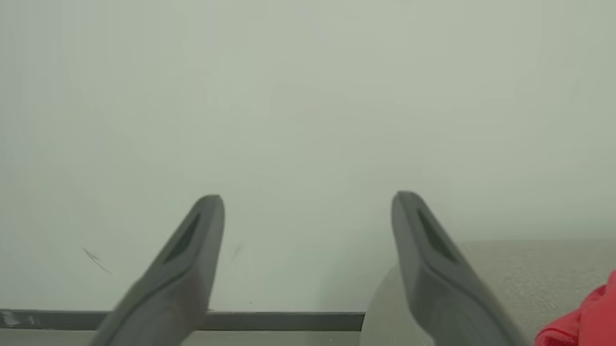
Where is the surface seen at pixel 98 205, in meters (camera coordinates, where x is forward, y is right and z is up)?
(0.729, -0.368, -0.057)

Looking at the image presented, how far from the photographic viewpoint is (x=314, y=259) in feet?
2.569

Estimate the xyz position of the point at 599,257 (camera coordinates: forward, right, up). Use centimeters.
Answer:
(48.5, 32.9, -9.5)

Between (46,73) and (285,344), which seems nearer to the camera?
(46,73)

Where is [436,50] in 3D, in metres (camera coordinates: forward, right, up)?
(0.627, 0.178, 0.168)

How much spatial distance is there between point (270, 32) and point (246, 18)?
0.037m

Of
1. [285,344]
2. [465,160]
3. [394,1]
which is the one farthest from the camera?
[285,344]

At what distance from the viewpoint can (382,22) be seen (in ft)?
2.011

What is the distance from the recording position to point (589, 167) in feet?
2.288

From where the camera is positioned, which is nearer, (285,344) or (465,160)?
(465,160)

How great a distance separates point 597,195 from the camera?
0.717 metres

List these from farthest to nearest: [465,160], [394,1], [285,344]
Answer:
[285,344]
[465,160]
[394,1]

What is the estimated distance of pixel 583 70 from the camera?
635 millimetres

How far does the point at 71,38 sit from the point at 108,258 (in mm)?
388

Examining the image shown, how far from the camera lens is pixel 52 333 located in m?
0.818

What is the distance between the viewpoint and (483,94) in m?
0.651

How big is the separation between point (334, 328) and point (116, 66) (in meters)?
0.626

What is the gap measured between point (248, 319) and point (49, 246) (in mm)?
406

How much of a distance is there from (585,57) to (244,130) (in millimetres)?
496

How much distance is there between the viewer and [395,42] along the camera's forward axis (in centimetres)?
62.3

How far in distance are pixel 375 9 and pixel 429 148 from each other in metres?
0.222

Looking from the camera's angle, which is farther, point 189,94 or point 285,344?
point 285,344

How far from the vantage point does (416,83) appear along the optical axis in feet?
2.118
